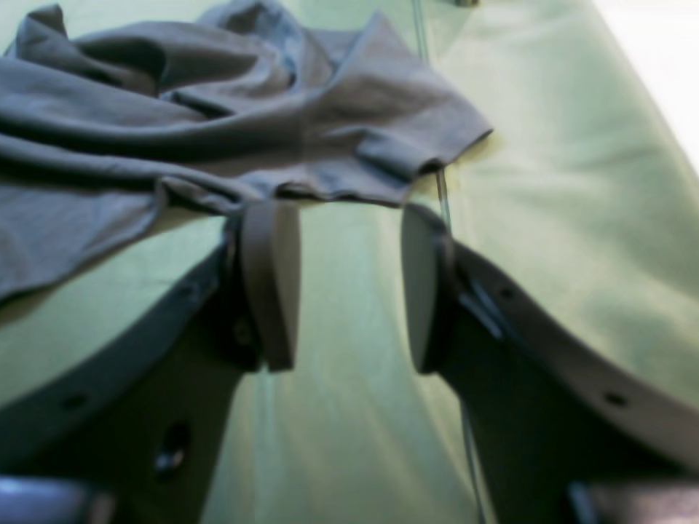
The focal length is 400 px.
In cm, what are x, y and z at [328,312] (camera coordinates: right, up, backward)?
(-1.3, -3.2, -25.4)

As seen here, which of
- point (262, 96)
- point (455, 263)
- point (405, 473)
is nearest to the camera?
point (455, 263)

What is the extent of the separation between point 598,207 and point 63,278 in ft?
1.236

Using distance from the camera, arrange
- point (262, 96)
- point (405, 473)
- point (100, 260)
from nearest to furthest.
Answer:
point (405, 473), point (100, 260), point (262, 96)

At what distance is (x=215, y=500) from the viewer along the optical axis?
204mm

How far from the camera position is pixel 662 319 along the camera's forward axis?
235 millimetres

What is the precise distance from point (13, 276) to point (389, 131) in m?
0.298

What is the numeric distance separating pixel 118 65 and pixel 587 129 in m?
0.413

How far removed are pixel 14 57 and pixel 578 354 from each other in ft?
1.557

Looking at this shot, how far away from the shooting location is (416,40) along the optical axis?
1.277 feet

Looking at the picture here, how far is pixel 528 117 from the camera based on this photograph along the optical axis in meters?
0.325

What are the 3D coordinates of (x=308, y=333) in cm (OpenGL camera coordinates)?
(-2.5, -4.4, -24.8)

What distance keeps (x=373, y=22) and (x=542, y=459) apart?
0.420 metres

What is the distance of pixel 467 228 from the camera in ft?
0.917

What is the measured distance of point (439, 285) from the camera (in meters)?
0.088

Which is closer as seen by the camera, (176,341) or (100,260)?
(176,341)

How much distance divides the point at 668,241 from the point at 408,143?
0.190m

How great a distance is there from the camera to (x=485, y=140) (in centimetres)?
31.8

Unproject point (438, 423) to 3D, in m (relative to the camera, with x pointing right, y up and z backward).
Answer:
(0.048, -0.088, -0.216)

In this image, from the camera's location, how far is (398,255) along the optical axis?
27.3 centimetres

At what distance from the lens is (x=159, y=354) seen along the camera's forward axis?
6.6cm

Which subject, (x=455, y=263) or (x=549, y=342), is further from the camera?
(x=455, y=263)

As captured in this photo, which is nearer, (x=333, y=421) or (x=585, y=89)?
(x=333, y=421)
